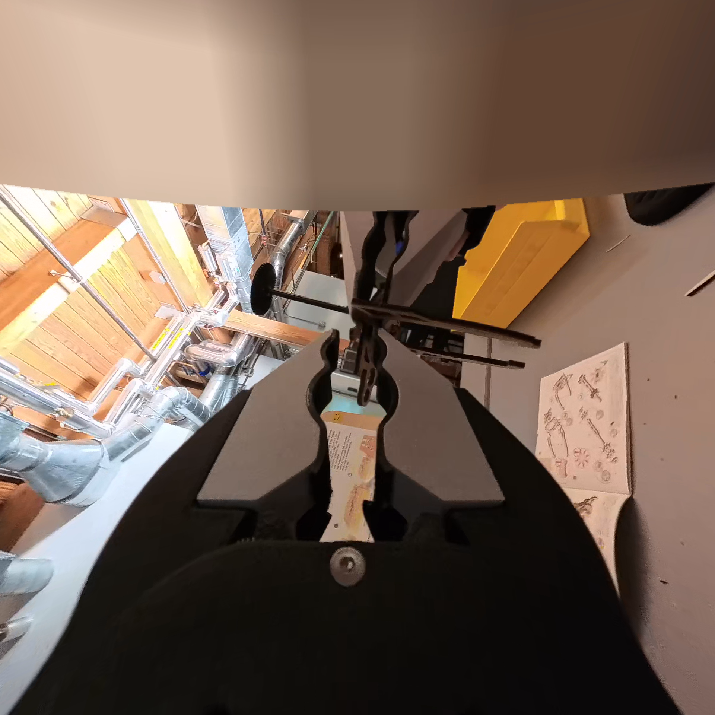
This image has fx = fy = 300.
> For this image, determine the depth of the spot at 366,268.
0.15m
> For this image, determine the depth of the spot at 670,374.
0.26m
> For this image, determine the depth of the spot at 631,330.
0.32m
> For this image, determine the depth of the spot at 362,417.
0.62m
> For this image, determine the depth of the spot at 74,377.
2.75m
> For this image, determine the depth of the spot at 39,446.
1.96m
